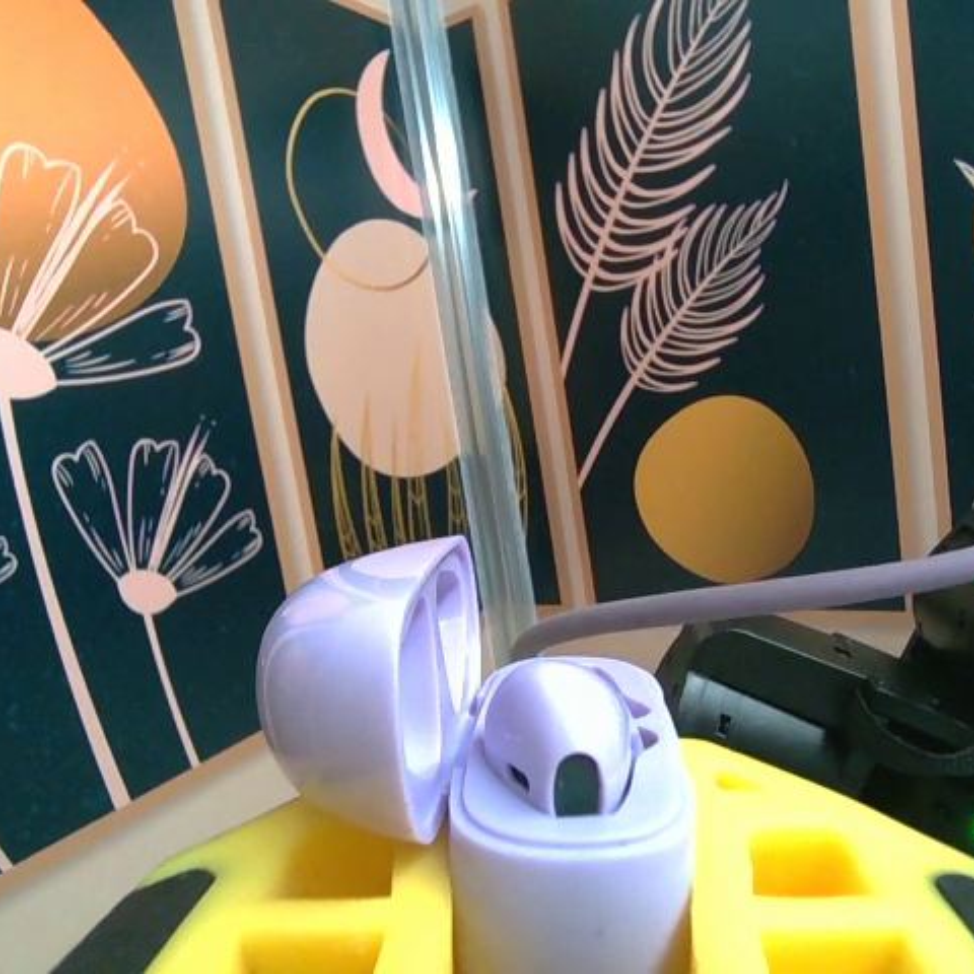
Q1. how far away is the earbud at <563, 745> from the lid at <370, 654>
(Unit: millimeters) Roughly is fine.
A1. Approximately 17 mm.

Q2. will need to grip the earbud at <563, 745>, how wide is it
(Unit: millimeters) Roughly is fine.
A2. Approximately 14 mm.

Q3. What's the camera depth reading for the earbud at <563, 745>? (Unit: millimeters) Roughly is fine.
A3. Approximately 65 mm.

